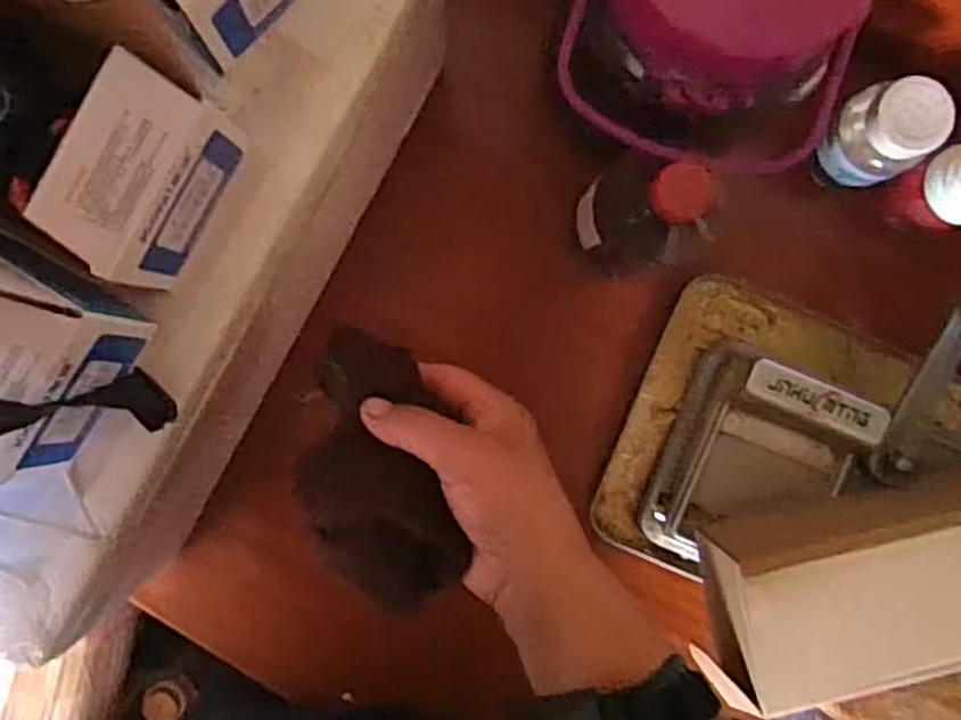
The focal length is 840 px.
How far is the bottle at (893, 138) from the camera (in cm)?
51.9
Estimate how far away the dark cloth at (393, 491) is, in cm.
39.0
